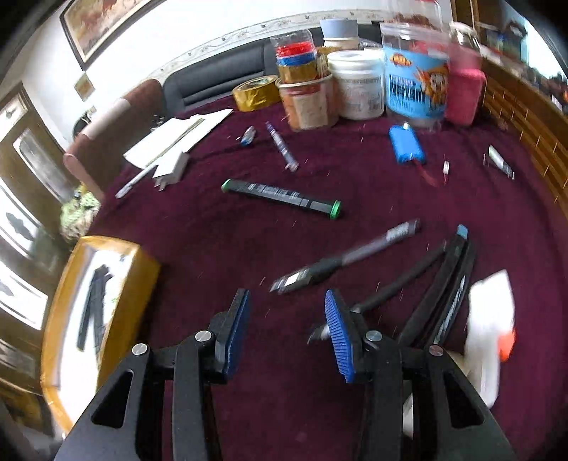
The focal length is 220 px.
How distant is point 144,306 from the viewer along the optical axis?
200 mm

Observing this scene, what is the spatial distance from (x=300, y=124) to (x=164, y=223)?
9.74 inches

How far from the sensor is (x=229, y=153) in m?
0.324

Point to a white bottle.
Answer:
(490, 319)

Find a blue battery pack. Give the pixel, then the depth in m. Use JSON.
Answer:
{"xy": [407, 145], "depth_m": 0.222}

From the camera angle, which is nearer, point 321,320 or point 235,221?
point 321,320

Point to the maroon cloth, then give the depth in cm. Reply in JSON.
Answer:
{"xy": [355, 177], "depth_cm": 23.3}

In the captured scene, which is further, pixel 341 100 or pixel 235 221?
pixel 341 100

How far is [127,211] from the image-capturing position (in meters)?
0.329

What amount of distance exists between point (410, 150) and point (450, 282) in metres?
0.163

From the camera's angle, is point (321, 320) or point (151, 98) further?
point (151, 98)

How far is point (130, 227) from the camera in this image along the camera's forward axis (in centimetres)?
29.9

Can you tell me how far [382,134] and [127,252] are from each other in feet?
1.218

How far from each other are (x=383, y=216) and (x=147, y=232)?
310mm

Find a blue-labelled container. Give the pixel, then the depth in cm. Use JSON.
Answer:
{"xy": [415, 85], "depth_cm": 19.3}

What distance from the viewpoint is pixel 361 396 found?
12.2 centimetres

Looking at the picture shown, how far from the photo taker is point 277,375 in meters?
0.146

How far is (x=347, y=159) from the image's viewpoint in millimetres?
251

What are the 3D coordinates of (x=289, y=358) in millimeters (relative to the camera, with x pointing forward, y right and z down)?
(152, 3, 93)

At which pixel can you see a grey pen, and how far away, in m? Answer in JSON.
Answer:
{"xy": [341, 259], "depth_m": 0.181}

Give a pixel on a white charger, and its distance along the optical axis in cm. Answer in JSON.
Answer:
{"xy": [170, 167], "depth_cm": 31.0}

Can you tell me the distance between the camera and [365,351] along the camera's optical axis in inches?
2.78

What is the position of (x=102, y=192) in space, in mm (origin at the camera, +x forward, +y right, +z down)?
(962, -1116, -288)
